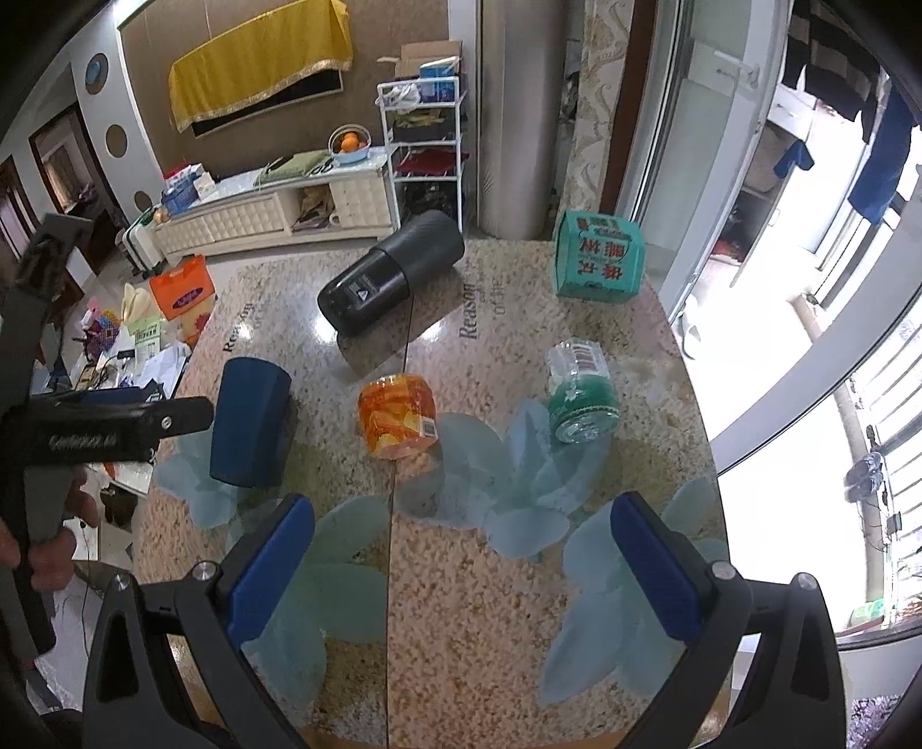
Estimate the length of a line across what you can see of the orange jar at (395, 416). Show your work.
Physical size ≈ 6.2 cm
Endpoints: (362, 426), (434, 405)
Size in the image = sqrt((434 - 362)^2 + (426 - 405)^2) = 75 px
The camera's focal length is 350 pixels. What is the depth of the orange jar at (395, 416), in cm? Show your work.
Depth = focal length * physical size / size in the image = 350 * 6.2 / 75 = 28.9 cm
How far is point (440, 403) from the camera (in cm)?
34.3
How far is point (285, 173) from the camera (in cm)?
131.8
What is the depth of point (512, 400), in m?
0.343
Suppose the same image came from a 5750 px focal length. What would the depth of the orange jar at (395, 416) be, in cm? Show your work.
Depth = focal length * physical size / size in the image = 5750 * 6.2 / 75 = 475.3 cm
